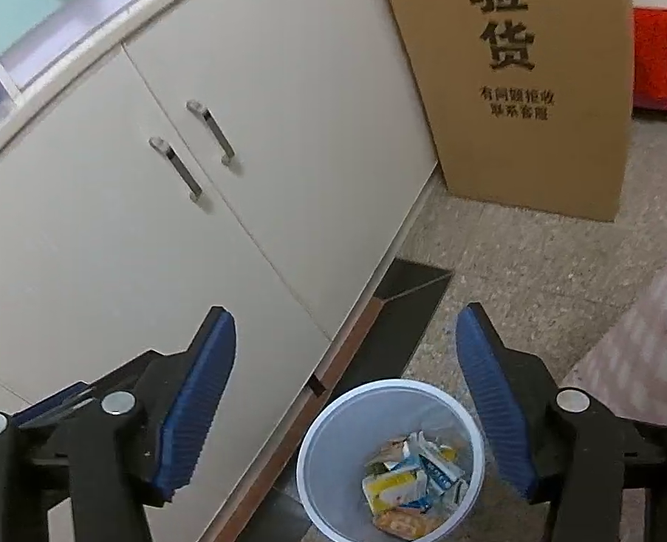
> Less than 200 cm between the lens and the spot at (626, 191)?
yes
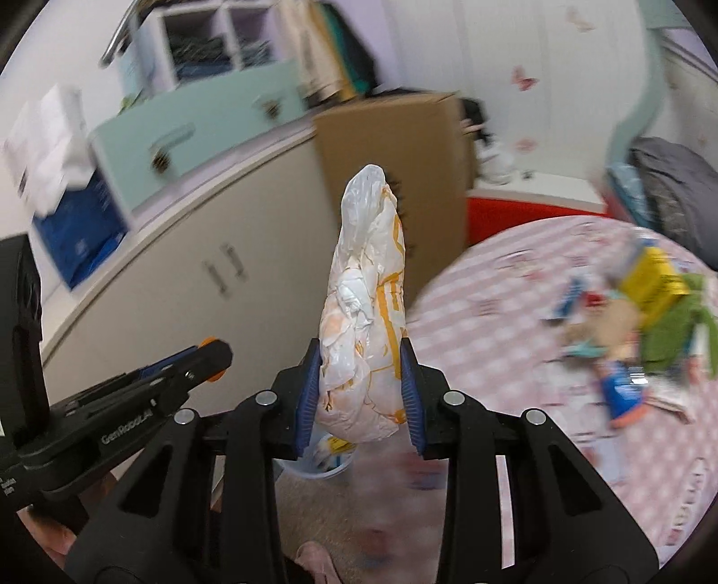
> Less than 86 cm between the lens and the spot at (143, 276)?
yes
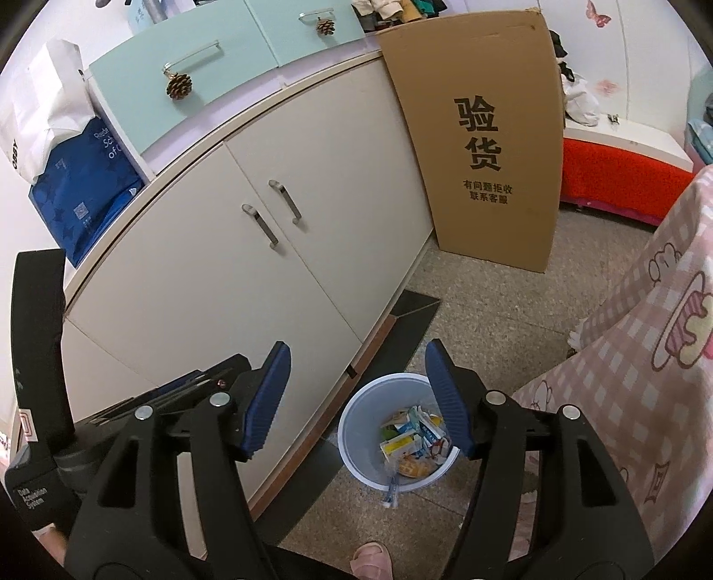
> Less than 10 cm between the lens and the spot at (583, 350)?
no
